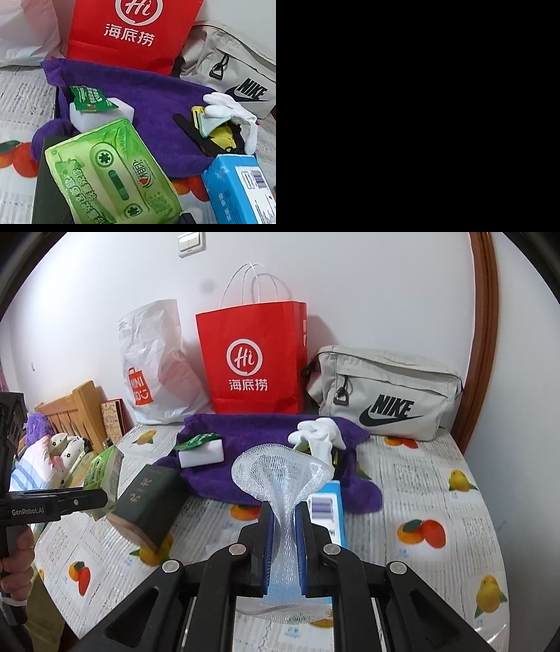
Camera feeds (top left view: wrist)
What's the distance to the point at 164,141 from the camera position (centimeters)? 35.5 cm, roughly.
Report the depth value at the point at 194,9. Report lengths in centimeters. 39.9 cm.
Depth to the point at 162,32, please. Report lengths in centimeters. Somewhere near 42.5 cm.
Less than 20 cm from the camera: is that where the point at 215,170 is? no
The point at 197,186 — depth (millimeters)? That's 313 mm.
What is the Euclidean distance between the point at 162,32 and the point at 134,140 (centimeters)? It comes to 35.2 cm.
